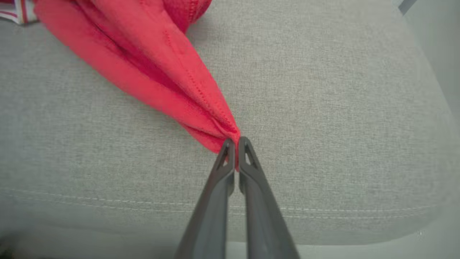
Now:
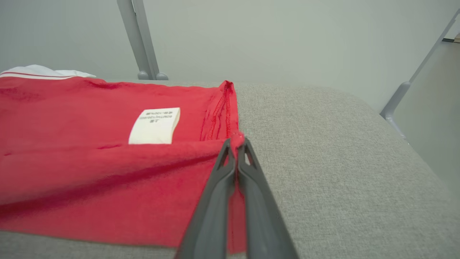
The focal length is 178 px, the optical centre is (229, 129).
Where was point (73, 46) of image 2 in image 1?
out of view
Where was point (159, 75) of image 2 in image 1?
out of view
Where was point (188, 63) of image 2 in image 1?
out of view
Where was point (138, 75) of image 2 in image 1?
out of view
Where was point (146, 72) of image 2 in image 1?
out of view
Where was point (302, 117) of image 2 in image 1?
out of view
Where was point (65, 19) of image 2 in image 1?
out of view
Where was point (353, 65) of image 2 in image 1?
out of view
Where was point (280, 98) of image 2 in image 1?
out of view
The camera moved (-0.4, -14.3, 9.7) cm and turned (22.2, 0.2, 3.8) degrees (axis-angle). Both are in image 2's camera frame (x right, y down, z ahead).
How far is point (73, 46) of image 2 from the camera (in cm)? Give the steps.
Match in image 1: out of view, so can't triangulate
Depth ≈ 57.7 cm
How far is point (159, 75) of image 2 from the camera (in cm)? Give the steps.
Match in image 1: out of view, so can't triangulate
Depth ≈ 63.5 cm
